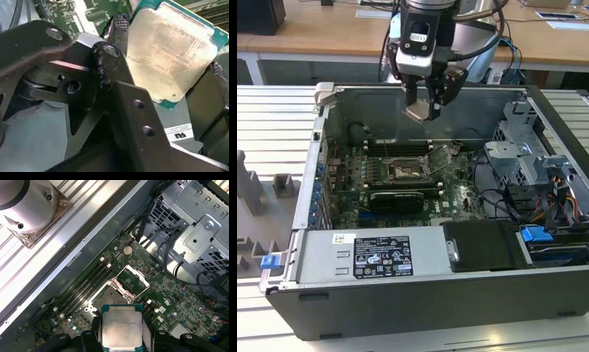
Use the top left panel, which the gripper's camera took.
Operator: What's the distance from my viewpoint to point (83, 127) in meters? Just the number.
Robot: 0.101
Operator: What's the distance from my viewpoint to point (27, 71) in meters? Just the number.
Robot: 0.100
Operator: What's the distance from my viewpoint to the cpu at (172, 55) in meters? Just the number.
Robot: 0.141
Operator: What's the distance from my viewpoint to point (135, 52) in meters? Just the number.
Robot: 0.143
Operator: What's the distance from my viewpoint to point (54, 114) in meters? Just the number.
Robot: 0.342
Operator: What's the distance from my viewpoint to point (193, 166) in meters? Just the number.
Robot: 0.085
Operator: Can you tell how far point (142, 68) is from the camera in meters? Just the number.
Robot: 0.148
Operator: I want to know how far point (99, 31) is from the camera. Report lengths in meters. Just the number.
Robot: 0.326
